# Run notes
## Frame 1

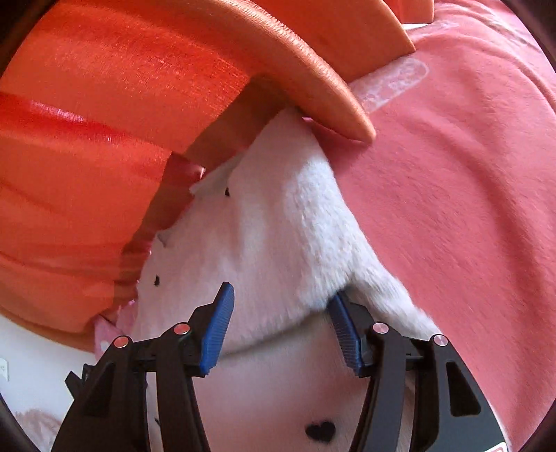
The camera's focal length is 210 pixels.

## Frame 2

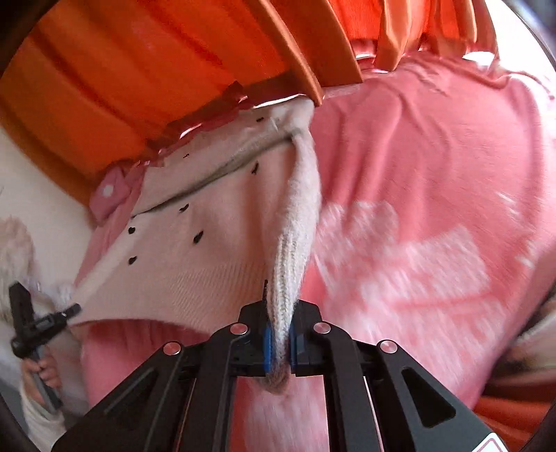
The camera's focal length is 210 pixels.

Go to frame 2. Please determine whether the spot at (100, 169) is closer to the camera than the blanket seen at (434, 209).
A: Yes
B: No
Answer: B
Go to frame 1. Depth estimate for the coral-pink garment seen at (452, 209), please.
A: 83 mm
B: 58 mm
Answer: A
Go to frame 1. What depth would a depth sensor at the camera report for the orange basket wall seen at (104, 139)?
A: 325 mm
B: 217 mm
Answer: B
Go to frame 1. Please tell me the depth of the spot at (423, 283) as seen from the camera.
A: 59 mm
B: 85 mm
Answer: B
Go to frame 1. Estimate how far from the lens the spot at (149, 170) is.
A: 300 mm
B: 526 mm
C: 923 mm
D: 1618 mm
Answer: A
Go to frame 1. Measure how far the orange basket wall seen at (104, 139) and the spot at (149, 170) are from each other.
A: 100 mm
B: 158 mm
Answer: A
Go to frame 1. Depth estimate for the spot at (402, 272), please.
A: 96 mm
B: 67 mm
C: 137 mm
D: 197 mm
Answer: A
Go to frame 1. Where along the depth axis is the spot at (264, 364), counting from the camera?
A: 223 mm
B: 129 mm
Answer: B
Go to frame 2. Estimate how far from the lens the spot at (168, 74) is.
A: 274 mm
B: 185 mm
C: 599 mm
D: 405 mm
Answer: D
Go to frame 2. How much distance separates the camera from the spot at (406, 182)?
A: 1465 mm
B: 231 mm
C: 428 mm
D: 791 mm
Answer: B
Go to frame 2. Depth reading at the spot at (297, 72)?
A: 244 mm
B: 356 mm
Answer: B
